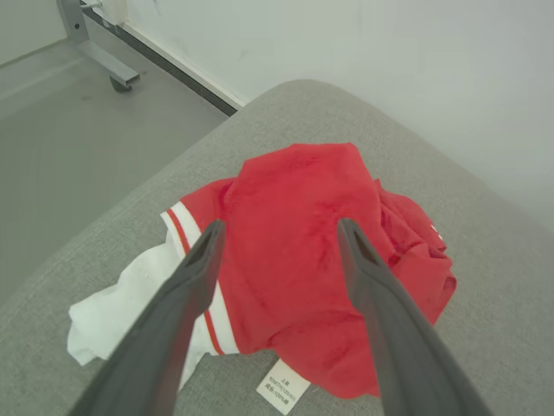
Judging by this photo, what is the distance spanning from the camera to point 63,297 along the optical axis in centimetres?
19.0

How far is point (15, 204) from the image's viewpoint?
0.512 metres

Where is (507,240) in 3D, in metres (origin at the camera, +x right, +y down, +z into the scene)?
(0.273, 0.038, 0.322)

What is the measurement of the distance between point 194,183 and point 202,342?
147 millimetres

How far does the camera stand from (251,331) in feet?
0.540

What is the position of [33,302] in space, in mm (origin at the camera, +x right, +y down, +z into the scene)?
(-171, 66, 186)

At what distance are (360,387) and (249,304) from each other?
0.095 metres

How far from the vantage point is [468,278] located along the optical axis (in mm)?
267

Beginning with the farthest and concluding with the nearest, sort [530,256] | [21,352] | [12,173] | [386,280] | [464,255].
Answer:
[12,173] > [530,256] > [464,255] > [21,352] > [386,280]

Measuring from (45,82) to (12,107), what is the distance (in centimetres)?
10.5

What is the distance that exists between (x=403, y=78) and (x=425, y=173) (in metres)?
0.191

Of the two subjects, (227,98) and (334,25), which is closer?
(334,25)

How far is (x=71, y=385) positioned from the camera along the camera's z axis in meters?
0.163

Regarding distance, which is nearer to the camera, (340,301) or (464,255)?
(340,301)

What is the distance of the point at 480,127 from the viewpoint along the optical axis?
436 mm

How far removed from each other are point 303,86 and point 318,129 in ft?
0.317

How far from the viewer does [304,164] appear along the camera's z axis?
22.0cm

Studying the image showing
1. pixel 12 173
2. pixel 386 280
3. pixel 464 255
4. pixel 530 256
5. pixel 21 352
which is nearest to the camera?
pixel 386 280

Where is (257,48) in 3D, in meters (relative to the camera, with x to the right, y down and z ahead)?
(-0.038, -0.299, 0.532)

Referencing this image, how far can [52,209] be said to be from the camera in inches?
20.43

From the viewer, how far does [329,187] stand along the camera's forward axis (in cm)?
20.4

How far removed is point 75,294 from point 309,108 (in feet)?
1.058

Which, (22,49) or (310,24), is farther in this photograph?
(22,49)
